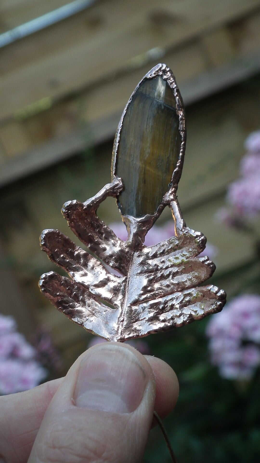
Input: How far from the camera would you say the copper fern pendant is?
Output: The camera is 5.5 in from the copper fern pendant.
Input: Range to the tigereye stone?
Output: Estimated at 5.5 in.
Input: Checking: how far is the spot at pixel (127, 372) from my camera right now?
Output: Roughly 4.8 in from the viewpoint.
